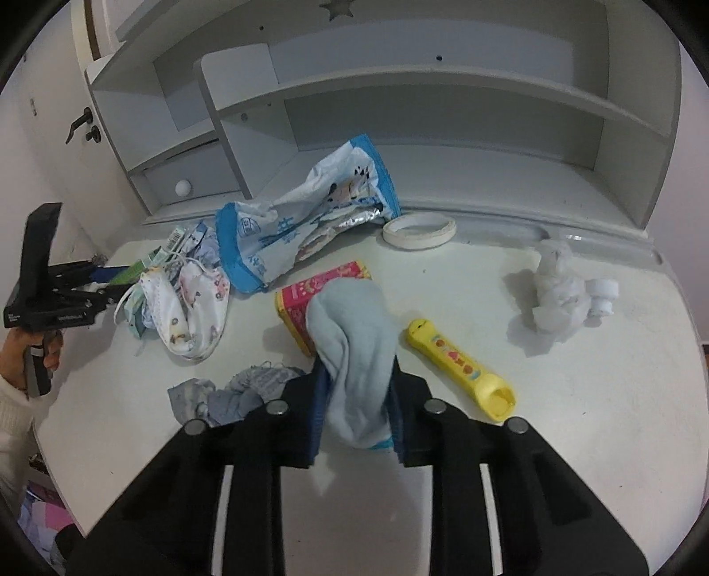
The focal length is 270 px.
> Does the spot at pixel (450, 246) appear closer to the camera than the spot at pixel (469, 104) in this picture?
yes
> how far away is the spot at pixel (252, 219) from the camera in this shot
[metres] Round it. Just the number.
0.18
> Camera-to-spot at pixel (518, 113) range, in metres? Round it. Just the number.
0.25
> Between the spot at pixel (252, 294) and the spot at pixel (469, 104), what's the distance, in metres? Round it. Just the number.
0.34
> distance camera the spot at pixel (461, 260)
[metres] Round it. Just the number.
0.19
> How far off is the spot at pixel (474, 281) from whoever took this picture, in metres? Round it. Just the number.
0.18
